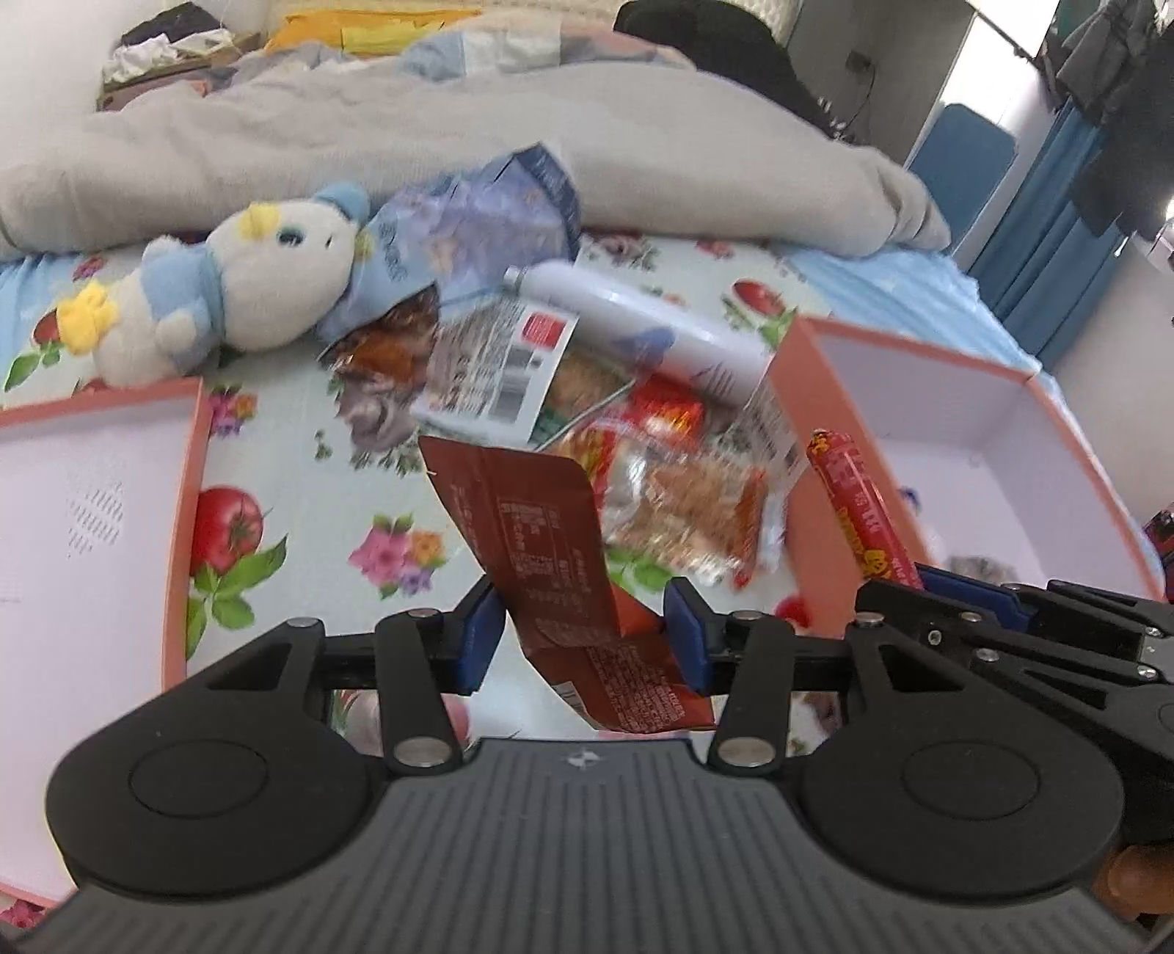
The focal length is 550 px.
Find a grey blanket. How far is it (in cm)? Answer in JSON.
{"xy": [662, 150], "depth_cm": 61.9}
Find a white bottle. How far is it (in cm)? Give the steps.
Pixel: (625, 323)
Endpoints: (620, 359), (647, 294)
Size in pixels = √((647 - 620)² + (359 - 294)²) = 70 px
Physical size ≈ 5.8 cm
Depth = focal length × physical size / size in pixels = 550 × 5.8 / 70 = 45.6 cm
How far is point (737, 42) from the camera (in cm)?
89.3
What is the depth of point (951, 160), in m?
1.34
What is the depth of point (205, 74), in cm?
73.1
